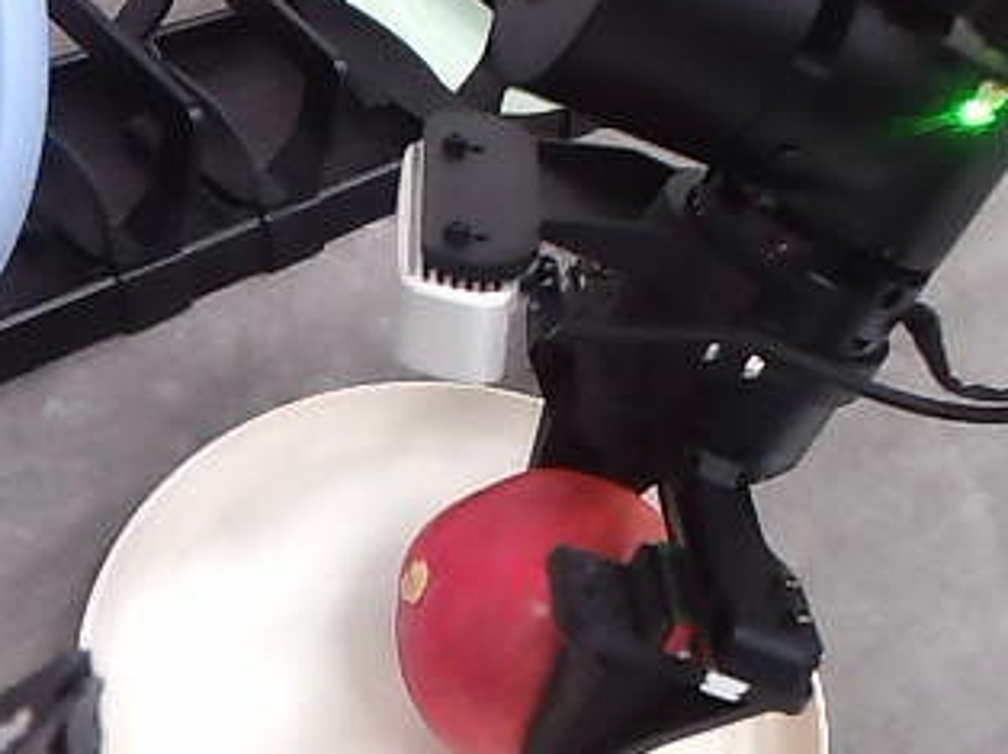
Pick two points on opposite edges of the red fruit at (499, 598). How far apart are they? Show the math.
Physical size ≈ 7.1 cm
Endpoints: (422, 717), (581, 475)
Size in the image = √((581 − 422)² + (717 − 475)²) = 290 px
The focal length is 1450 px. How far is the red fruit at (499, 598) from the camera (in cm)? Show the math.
Depth = focal length × physical size / size in the image = 1450 × 7.1 / 290 = 35.5 cm
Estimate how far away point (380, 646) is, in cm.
41.9
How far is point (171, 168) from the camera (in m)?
0.472
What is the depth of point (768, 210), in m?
0.302
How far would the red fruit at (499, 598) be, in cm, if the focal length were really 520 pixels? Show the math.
Depth = focal length × physical size / size in the image = 520 × 7.1 / 290 = 12.7 cm
